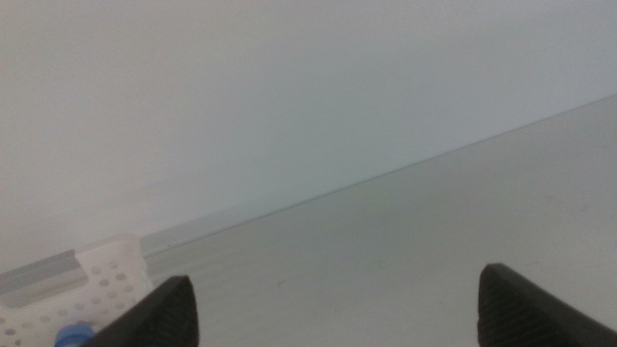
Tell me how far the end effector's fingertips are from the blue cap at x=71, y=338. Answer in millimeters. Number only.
395
